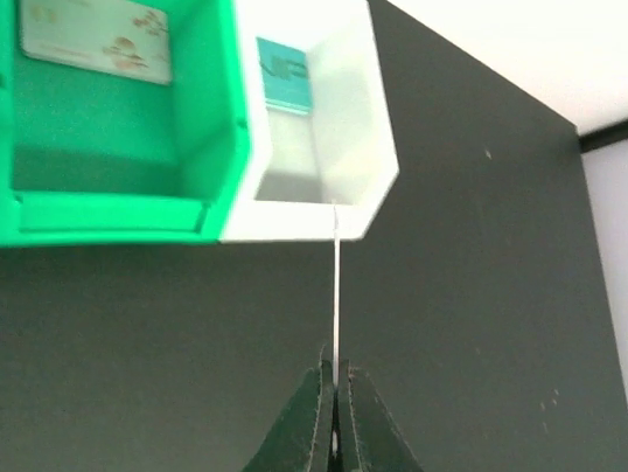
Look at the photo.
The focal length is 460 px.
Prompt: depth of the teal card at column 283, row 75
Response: About 37.4 cm

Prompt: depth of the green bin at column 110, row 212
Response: About 23.7 cm

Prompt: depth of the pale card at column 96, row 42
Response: About 28.9 cm

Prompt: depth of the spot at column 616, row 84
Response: About 66.9 cm

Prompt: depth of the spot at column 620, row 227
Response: About 75.9 cm

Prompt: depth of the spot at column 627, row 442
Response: About 63.7 cm

